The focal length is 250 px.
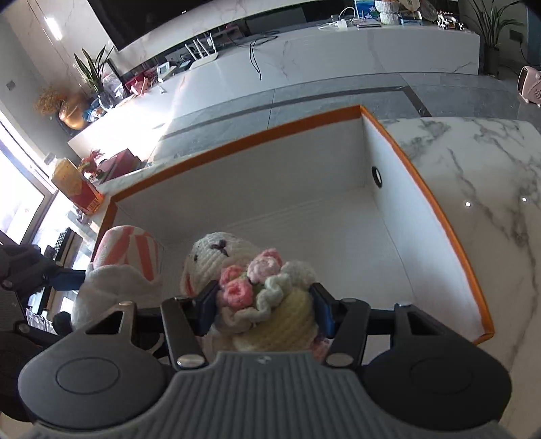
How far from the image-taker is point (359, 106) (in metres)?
0.201

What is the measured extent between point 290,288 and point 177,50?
1.885 meters

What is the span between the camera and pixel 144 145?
5.177 ft

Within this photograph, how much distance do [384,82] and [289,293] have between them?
56.95 inches

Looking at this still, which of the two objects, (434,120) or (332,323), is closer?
(332,323)

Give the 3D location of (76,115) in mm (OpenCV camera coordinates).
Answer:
(-1616, -961, 1555)

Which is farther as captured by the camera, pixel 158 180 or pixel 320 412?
pixel 158 180

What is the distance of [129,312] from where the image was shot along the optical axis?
3.05 inches

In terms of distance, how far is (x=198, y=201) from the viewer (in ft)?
0.908

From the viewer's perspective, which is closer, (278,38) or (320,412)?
(320,412)

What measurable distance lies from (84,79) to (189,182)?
2.287 m

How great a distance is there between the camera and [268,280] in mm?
105

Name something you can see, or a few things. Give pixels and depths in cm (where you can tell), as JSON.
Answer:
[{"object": "marble table", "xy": [490, 189]}, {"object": "orange box", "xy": [436, 216], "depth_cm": 12.6}, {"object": "crochet bunny", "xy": [256, 297], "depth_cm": 10.7}]

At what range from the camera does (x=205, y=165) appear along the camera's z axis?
9.44 inches

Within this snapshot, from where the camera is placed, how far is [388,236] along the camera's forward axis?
0.792ft

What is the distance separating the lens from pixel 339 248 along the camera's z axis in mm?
255

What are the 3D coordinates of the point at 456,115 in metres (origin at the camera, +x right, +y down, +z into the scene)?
(0.872, -0.518, 0.833)

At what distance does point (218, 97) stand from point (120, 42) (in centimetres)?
88.5
